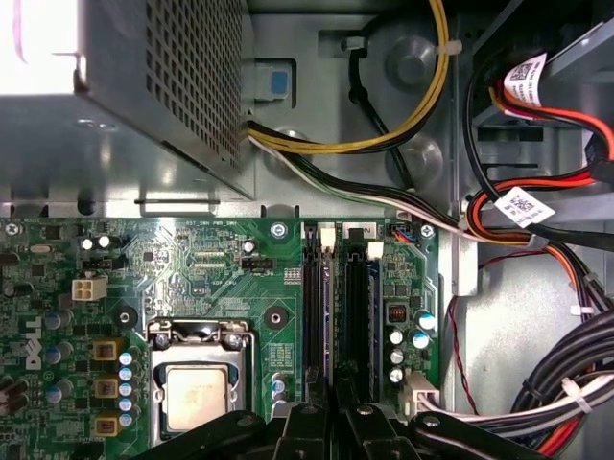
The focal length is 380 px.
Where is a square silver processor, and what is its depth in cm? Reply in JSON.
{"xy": [197, 390], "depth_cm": 18.1}
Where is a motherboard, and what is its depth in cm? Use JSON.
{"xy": [148, 328], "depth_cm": 18.3}
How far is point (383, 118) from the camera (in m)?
0.196
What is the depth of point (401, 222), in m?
0.187
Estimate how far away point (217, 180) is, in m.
0.122
